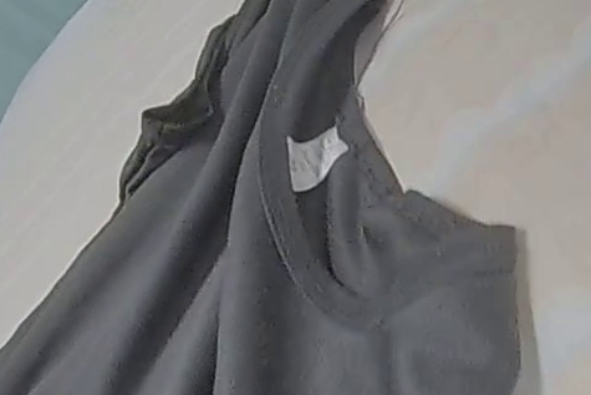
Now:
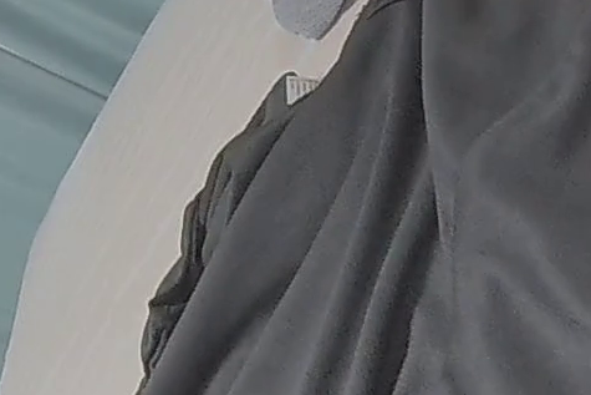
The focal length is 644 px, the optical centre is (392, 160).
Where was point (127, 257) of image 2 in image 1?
[126, 90]
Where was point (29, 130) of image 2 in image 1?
out of view
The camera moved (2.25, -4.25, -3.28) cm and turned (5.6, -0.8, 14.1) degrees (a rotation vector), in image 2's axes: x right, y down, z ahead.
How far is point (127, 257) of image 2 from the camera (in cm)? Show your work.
Match in image 1: (126, 90)
Lens distortion: too large to triangulate
Depth by eye ≈ 58.5 cm
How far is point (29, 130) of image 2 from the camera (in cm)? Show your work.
Match in image 1: out of view, so can't triangulate
Depth by eye ≈ 163.8 cm
